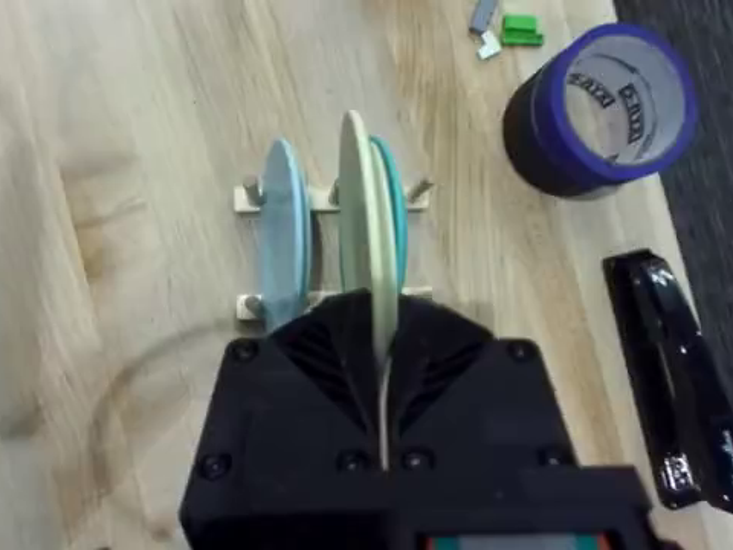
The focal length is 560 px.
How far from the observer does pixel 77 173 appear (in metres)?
0.353

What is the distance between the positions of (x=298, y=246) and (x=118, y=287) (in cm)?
15.5

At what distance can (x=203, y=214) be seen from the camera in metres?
0.364

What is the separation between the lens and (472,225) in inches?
15.40

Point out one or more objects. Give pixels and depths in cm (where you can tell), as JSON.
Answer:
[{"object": "teal plate", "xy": [396, 214]}, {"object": "pale yellow-green plate", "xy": [359, 214]}, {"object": "desk", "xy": [81, 184], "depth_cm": 35.4}, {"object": "rack", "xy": [254, 194], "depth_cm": 34.9}, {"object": "blue plate", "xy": [281, 229], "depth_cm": 29.2}]

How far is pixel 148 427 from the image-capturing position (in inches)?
13.88

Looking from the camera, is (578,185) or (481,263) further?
(481,263)

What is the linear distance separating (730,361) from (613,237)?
1238mm

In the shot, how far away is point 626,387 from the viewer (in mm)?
403

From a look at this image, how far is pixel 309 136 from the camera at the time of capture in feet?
1.236

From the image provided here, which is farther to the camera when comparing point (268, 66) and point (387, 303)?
point (268, 66)

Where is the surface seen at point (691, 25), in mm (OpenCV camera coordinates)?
(839, -647, 1415)

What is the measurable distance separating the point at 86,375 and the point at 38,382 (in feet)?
0.089

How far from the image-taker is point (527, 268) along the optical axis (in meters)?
0.396

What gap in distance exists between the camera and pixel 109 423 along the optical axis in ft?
1.146

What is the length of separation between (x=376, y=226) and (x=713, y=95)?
1587 mm

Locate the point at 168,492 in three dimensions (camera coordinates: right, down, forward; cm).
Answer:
(-12.3, 13.6, 35.2)

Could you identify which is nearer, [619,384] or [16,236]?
[16,236]
